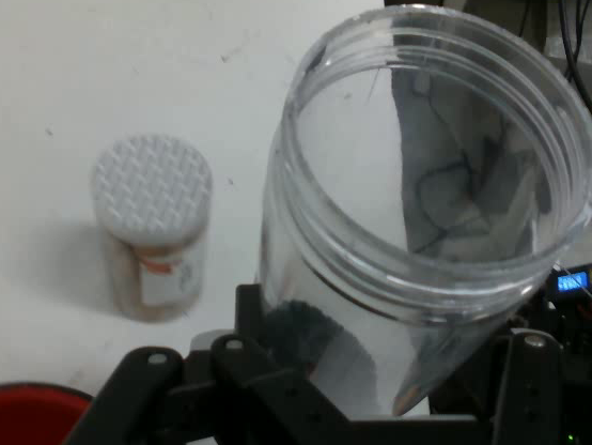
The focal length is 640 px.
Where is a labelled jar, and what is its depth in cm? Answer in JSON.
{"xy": [151, 183], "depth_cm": 34.3}
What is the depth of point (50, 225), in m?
0.459
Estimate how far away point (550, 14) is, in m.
1.371
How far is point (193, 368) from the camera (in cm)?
14.7
